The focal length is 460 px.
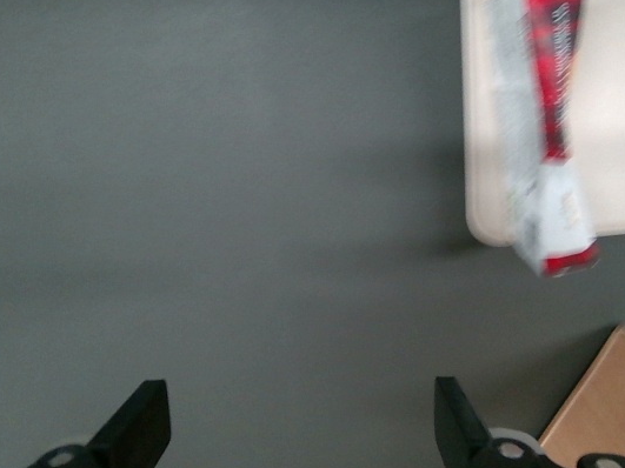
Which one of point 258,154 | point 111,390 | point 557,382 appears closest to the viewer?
point 258,154

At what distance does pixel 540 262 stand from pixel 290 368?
288 mm

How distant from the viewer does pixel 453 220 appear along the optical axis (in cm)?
43.7

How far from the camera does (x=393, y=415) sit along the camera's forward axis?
51.6 centimetres

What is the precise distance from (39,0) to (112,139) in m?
0.124

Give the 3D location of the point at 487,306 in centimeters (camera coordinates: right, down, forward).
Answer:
(18.2, 7.5, 46.5)

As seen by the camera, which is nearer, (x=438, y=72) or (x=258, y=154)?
(x=438, y=72)

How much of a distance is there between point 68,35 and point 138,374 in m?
0.349

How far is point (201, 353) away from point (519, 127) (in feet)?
1.269

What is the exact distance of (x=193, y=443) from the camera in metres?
0.547

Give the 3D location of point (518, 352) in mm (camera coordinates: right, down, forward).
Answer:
(222, 127, 480)

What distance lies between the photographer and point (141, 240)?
46.3 centimetres

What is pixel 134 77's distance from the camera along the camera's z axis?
1.353ft

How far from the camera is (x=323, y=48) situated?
395mm

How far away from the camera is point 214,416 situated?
1.742 ft

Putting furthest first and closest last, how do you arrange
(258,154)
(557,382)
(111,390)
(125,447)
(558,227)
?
1. (111,390)
2. (557,382)
3. (258,154)
4. (558,227)
5. (125,447)

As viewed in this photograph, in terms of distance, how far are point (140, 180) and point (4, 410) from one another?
1.115 ft

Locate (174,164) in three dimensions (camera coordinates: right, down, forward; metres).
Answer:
(-0.129, -0.066, 0.436)

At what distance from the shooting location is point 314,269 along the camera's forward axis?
1.518 ft

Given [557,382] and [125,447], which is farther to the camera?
[557,382]

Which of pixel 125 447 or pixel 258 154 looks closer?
pixel 125 447

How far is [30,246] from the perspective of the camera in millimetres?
473

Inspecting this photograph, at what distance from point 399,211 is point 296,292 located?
134mm
